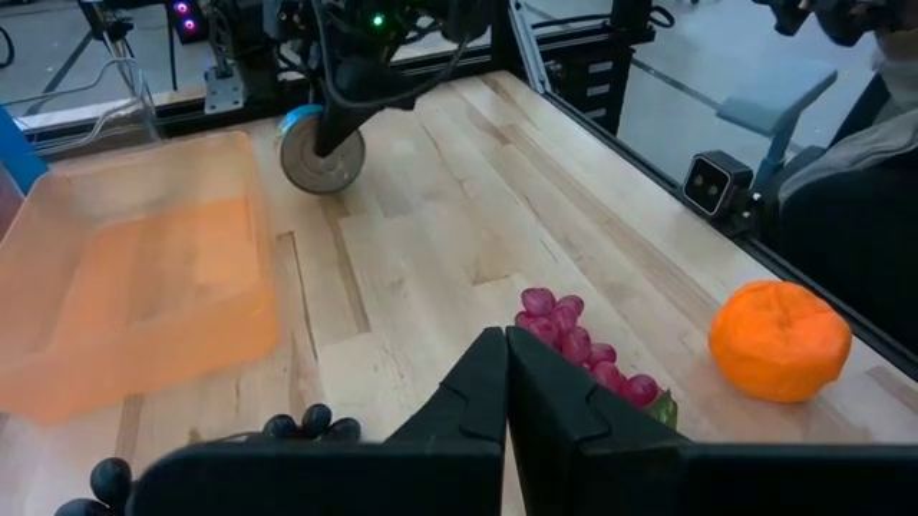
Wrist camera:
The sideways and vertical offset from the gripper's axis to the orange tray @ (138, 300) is 28.9 centimeters left and 10.9 centimeters down.
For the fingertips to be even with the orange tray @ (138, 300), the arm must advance 26.1 centimeters.
